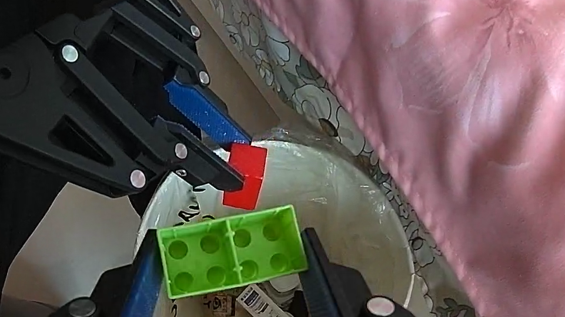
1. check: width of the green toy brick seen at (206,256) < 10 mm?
No
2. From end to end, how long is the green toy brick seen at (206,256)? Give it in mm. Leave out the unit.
43
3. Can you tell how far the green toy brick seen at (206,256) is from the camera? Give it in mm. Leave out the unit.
108
